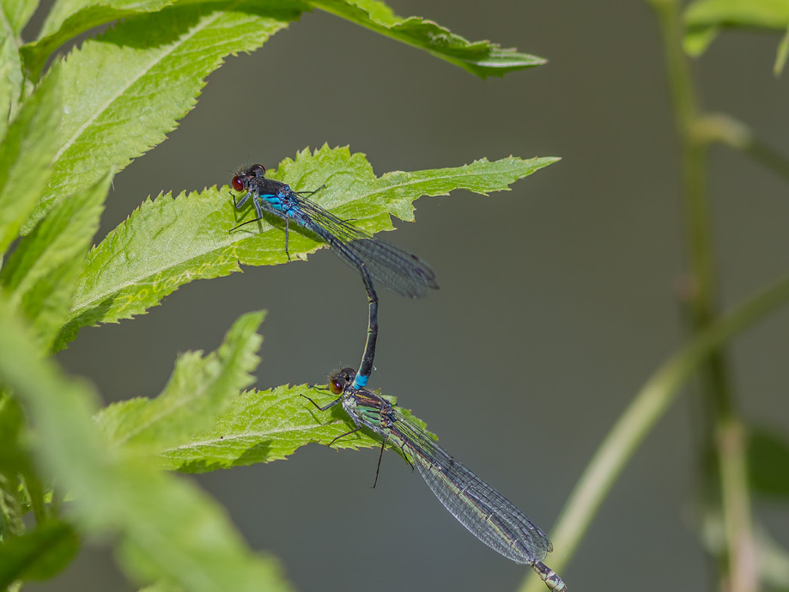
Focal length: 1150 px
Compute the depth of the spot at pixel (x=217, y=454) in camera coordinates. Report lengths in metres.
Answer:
Somewhere near 0.069 m.
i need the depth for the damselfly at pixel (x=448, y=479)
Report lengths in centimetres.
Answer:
It's 12.2 cm away.
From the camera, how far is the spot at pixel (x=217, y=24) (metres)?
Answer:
Looks like 0.074 m.
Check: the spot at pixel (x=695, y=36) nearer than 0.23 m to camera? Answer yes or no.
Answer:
yes
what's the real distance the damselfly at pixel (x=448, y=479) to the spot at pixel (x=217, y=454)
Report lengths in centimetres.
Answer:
About 5.7 cm.
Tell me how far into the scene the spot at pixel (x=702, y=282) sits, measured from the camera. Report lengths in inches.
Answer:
It's 5.0 in away.
